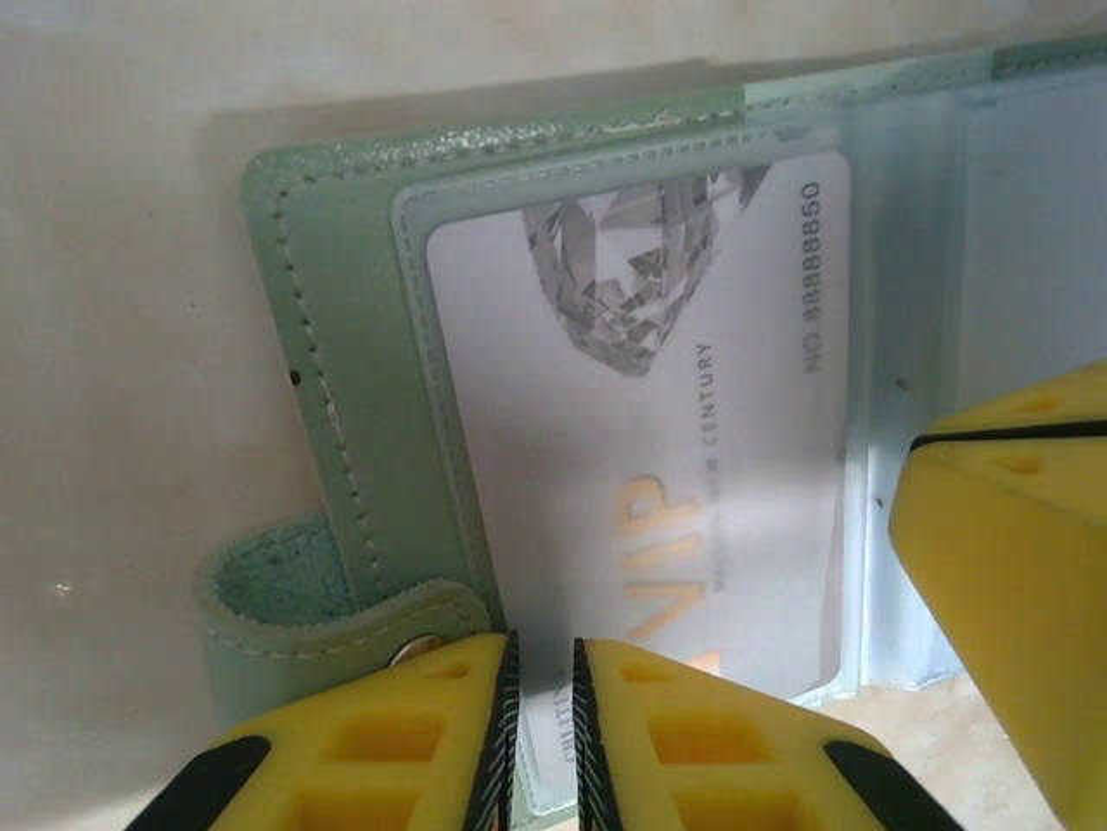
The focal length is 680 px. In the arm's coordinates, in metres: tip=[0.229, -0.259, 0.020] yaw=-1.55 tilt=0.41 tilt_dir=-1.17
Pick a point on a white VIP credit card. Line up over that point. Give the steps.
White VIP credit card: at (647, 336)
Spot straight below the gripper: (541, 660)
Offset right in the picture ≈ 0.013 m
Offset up in the picture ≈ 0.045 m
Picture right, in the arm's axes = (cos(yaw), sin(yaw)) = (cos(-1.55), sin(-1.55)) = (0.021, -1.000)
Picture up, in the arm's axes = (-sin(yaw), cos(yaw)) = (1.000, 0.021)
Move = offset right · picture right + offset up · picture up = 0.013 · (0.021, -1.000) + 0.045 · (1.000, 0.021) = (0.045, -0.012) m
Goal = tip + move = (0.229, -0.259) + (0.045, -0.012) = (0.274, -0.271) m
Length of the move = √(0.045² + (-0.012)²) = 0.047 m
Already lined up (within 0.02 m)? 0.047 ≥ 0.02, so no
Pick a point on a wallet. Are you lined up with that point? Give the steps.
Wallet: at (620, 355)
Spot straight below the gripper: (541, 660)
Offset right in the picture ≈ 0.010 m
Offset up in the picture ≈ 0.043 m
Picture right, in the arm's axes = (cos(yaw), sin(yaw)) = (cos(-1.55), sin(-1.55)) = (0.021, -1.000)
Picture up, in the arm's axes = (-sin(yaw), cos(yaw)) = (1.000, 0.021)
Move = offset right · picture right + offset up · picture up = 0.010 · (0.021, -1.000) + 0.043 · (1.000, 0.021) = (0.043, -0.009) m
Goal = tip + move = (0.229, -0.259) + (0.043, -0.009) = (0.272, -0.268) m
Length of the move = √(0.043² + (-0.009)²) = 0.044 m
Lined up (within 0.02 m)? 0.044 ≥ 0.02, so no
